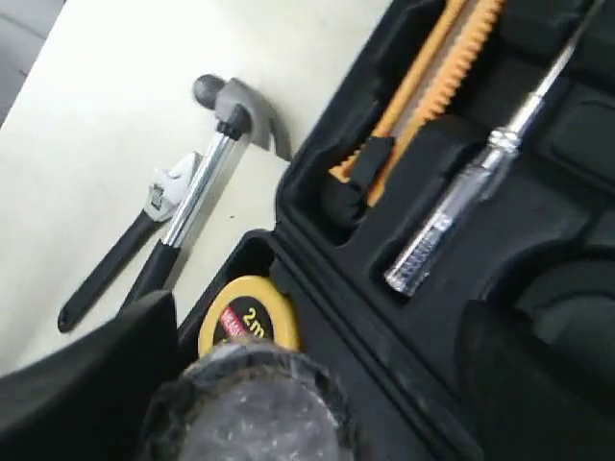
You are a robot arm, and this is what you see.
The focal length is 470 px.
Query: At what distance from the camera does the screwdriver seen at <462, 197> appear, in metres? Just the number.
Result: 0.172
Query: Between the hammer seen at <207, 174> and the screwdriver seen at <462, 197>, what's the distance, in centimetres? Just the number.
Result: 18.1
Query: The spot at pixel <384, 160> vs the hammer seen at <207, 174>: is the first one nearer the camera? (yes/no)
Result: Yes
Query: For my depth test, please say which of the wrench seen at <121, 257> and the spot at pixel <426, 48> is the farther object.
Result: wrench seen at <121, 257>
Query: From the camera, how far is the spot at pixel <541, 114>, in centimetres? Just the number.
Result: 16.8
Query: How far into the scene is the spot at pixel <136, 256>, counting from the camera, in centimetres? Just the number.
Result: 34.2
